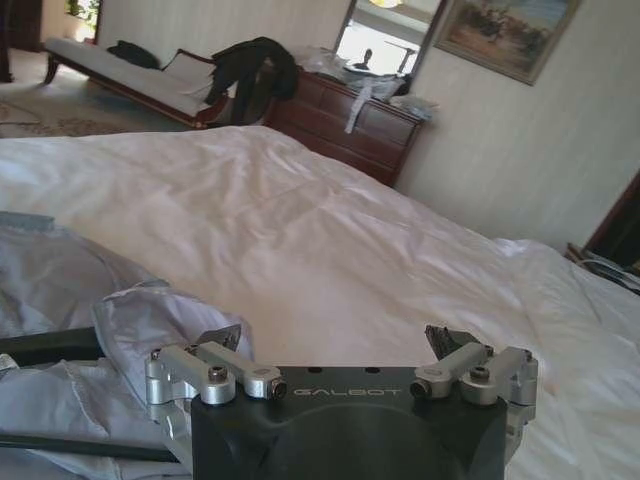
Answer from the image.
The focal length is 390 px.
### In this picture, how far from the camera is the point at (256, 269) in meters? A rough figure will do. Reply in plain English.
Its depth is about 0.6 m.

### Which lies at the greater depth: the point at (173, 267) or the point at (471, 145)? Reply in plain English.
That would be the point at (471, 145).

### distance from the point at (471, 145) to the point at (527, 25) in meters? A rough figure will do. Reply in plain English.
Just about 0.9 m.

